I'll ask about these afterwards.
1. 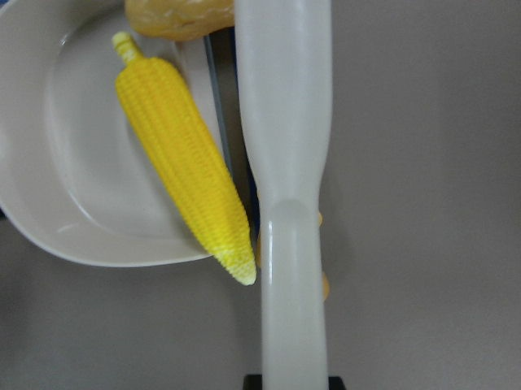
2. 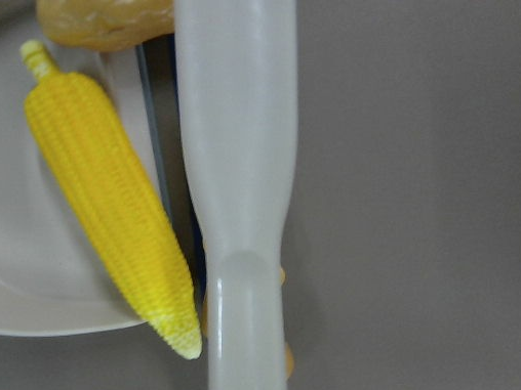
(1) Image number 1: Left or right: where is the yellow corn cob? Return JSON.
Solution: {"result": "left"}
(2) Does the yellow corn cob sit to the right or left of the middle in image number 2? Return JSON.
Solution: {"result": "left"}
